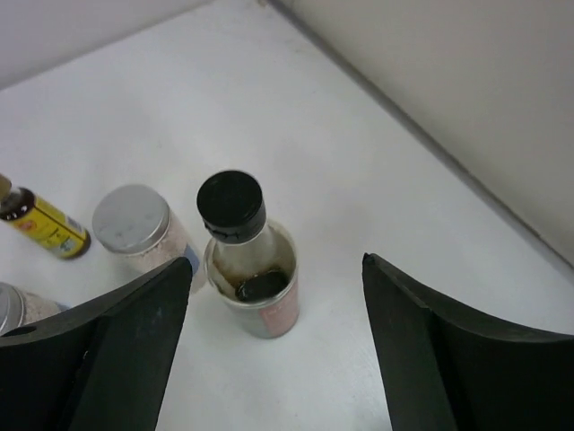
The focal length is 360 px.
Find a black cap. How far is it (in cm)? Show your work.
Location: (230, 197)
Edges: (222, 171), (240, 242)
Span in pixels = √((240 - 222)² + (242 - 171)²) = 73 px
Real span ≈ 3.6 cm
Depth = focal length · real span / span in pixels = 360 · 3.6 / 73 = 17.8 cm
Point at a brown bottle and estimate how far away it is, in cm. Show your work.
Location: (24, 210)
Edges: (28, 236), (49, 203)
Span in pixels = √((49 - 28)² + (236 - 203)²) = 39 px
Real span ≈ 3.7 cm
Depth = focal length · real span / span in pixels = 360 · 3.7 / 39 = 34.2 cm
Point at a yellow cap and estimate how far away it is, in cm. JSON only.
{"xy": [4, 183], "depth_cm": 30.6}
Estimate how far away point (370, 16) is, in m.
0.471
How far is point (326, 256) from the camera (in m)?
0.409
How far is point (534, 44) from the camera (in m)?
0.323
